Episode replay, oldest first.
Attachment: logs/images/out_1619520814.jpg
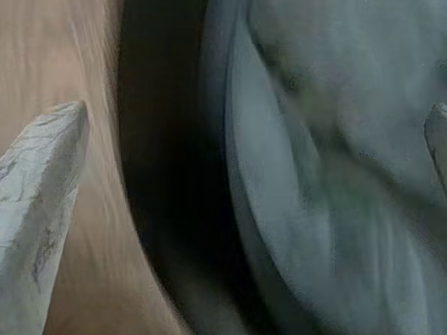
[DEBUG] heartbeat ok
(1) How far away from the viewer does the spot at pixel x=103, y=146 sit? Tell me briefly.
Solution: It's 45.8 centimeters away.
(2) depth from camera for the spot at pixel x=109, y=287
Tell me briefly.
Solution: It's 54.2 centimeters away.
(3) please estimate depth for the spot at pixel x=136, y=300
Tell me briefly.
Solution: About 54.7 centimeters.
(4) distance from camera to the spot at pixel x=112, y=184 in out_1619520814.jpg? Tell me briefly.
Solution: I'd say 47.9 centimeters.
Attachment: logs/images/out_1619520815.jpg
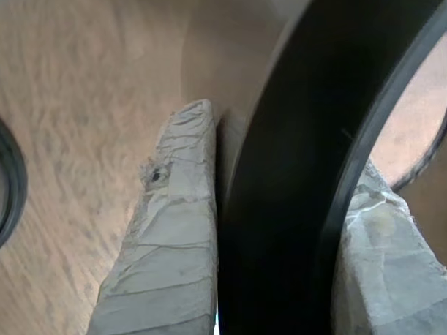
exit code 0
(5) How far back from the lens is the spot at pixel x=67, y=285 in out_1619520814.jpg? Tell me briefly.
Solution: Roughly 54.5 centimeters from the viewpoint.
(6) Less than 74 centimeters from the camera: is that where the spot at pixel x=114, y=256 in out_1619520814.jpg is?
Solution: yes
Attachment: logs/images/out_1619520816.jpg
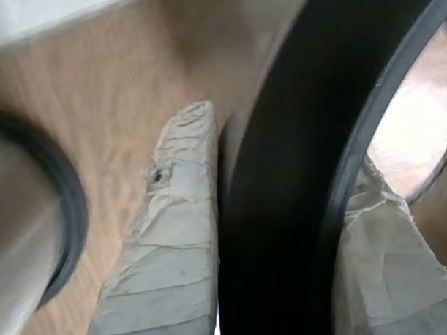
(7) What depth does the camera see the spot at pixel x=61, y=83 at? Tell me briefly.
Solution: It's 47.9 centimeters away.
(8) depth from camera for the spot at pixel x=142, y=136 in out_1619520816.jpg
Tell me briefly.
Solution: That's 49.9 centimeters.
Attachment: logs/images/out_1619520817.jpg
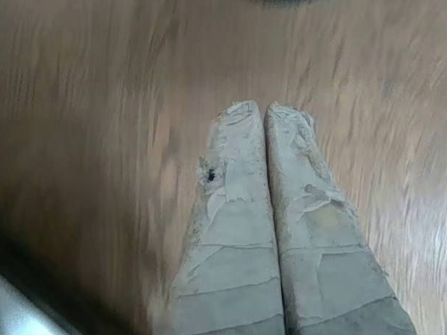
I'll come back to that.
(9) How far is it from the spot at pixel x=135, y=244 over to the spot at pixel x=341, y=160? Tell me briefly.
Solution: My estimate is 30.3 centimeters.
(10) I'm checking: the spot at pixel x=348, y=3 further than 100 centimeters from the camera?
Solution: no
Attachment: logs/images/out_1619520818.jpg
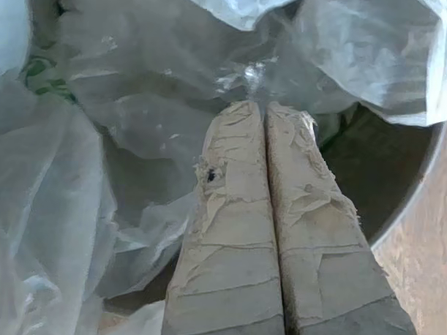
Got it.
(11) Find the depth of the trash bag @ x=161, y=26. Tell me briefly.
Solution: It's roughly 23.3 centimeters from the lens.
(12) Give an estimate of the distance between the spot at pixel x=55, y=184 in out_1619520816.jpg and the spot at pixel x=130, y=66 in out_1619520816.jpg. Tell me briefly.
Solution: About 14.3 centimeters, straight-line.
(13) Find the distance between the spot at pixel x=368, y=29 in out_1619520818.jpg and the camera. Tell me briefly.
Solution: Looks like 17.4 centimeters.
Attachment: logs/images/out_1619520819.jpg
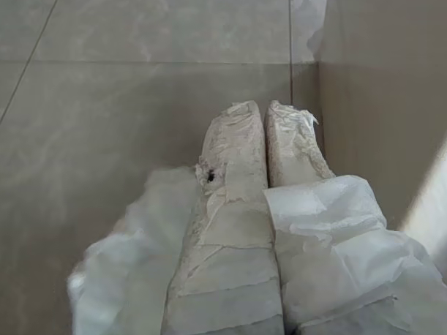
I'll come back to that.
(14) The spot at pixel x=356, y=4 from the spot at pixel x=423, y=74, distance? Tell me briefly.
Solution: Straight line: 30.6 centimeters.
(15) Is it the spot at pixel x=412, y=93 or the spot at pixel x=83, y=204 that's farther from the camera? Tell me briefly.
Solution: The spot at pixel x=83, y=204 lies farther out.
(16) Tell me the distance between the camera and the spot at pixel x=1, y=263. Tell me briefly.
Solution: About 80.8 centimeters from the camera.
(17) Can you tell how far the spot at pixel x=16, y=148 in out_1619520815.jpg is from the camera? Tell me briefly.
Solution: It's about 55.7 centimeters away.
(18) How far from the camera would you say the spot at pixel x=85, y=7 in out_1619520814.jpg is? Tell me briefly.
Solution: Estimated at 40.4 centimeters.
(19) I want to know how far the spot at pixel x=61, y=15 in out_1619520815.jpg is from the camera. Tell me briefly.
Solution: 54.9 centimeters, roughly.
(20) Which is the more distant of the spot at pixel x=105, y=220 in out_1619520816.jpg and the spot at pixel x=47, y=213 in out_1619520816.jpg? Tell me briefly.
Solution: The spot at pixel x=105, y=220 in out_1619520816.jpg, it's more distant.
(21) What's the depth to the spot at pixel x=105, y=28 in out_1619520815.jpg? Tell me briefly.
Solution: It's 56.6 centimeters away.
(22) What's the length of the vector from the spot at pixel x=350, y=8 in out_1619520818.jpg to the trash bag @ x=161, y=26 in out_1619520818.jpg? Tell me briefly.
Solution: My estimate is 9.9 centimeters.
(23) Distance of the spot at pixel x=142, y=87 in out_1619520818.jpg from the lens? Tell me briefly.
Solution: 24.3 centimeters, roughly.
